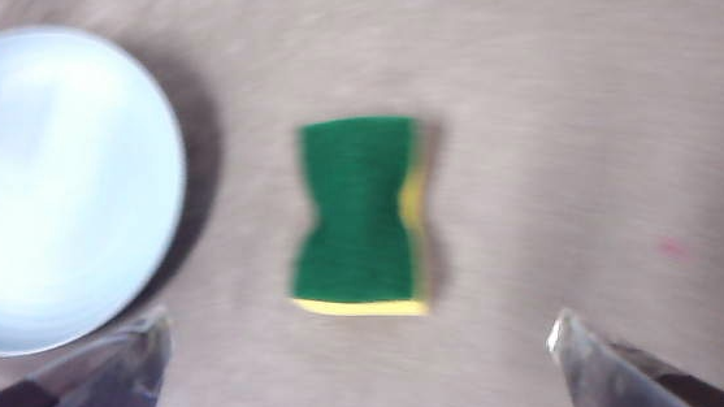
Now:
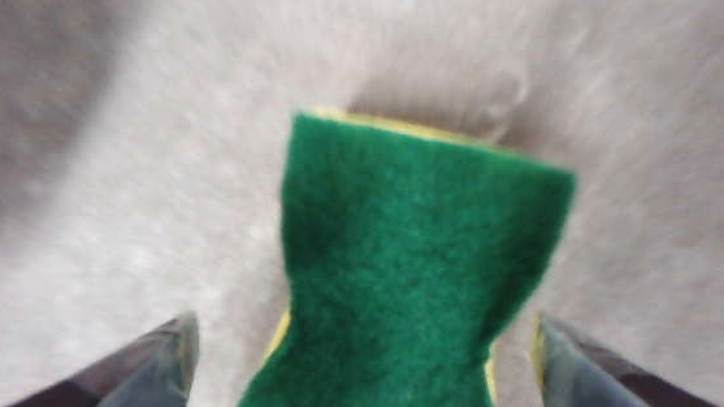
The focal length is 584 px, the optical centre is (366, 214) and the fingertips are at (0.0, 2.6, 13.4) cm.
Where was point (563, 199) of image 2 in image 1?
[408, 129]
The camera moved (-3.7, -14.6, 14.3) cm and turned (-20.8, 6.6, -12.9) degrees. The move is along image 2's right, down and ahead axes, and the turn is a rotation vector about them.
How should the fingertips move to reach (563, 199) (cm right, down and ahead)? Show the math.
In image 1: (408, 129)
Lens distortion: small
Corrected for the turn = (408, 129) rotated by (20.8, -6.6, 12.9) degrees = (388, -102)
Shift in y = -102 - 199 = -301 px
Pixels from centre = -102 - 214 = -316 px
Depth = (focal length * move down - pixels from centre * move ahead) / shift = (584 * (-14.6) - (-316) * 14.3) / (-301) = (-8526.4 - (-4518.8)) / (-301) = -4007.6 / (-301) = 13.3 cm
Right of the camera = (x - centre x) * depth / focal length = (563 - 366) * 13.3 / 584 = 4.5 cm
Down from the camera = (y - centre y) * depth / focal length = (199 - 214) * 13.3 / 584 = -0.3 cm
Offset = (right, down, depth) - fingertips = (4.5, -0.3, 13.3) - (0.0, 2.6, 13.4) = (4.5, -2.9, -0.1) cm
Is that point where the fingertips would close? no
